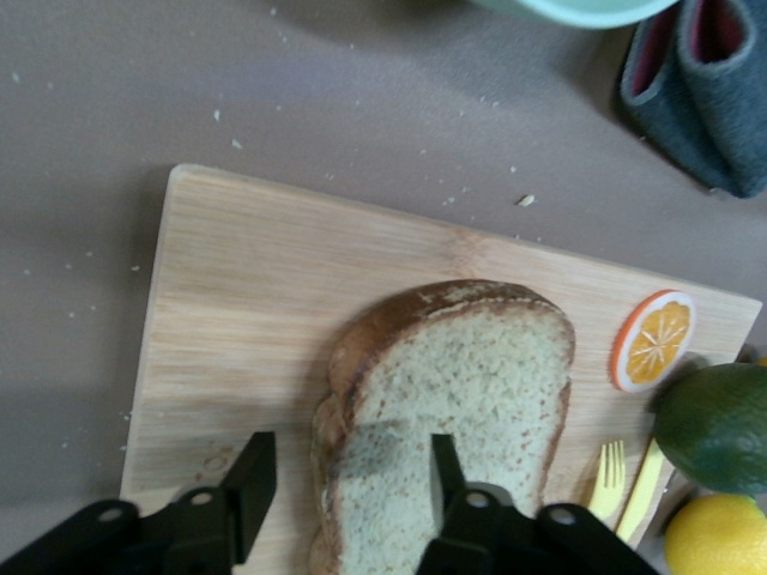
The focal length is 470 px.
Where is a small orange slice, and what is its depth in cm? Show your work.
Pixel: (656, 334)
Endpoints: (627, 390), (677, 292)
Span in the image = √((677 - 627)² + (390 - 292)²) = 110 px
Real span ≈ 5.6 cm
Depth = focal length × real span / span in the image = 470 × 5.6 / 110 = 23.9 cm
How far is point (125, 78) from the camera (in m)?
0.121
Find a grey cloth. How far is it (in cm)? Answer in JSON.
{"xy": [693, 80], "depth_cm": 16.2}
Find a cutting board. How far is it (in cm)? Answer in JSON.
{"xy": [267, 266], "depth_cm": 14.3}
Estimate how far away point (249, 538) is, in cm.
12.8
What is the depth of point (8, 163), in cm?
11.7
